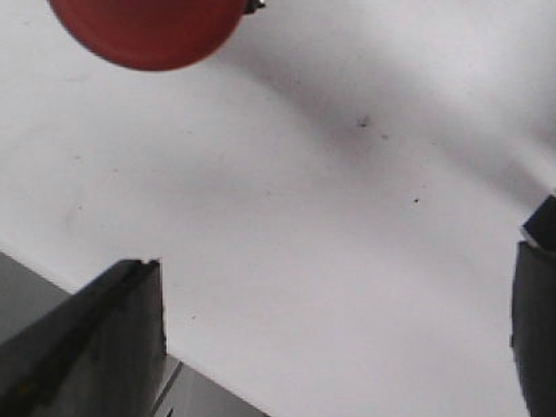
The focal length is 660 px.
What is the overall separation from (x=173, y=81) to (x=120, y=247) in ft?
0.194

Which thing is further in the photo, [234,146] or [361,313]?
[361,313]

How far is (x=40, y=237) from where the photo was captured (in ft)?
0.736

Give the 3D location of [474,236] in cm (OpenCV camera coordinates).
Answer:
(6.6, 1.0, 22.0)

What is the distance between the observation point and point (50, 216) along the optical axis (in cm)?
22.1

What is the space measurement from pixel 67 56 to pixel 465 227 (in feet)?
0.448

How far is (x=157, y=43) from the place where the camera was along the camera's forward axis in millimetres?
126

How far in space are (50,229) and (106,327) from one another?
0.139 m

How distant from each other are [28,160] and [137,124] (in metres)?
0.036

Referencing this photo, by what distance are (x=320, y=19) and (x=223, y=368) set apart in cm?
12.6

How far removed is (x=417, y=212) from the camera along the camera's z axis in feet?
0.714

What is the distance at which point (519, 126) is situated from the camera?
0.674 feet

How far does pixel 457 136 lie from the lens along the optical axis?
0.681ft

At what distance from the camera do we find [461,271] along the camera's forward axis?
0.740 ft

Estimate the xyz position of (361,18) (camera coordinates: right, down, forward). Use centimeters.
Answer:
(2.5, -5.7, 19.4)

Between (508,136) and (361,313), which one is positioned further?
(361,313)

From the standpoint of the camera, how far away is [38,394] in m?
0.075

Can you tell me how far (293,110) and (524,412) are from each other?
0.142 m

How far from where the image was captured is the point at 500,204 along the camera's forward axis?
0.708ft

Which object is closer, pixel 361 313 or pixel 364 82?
pixel 364 82

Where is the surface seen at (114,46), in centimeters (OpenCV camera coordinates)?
(-3.1, -3.1, 12.7)
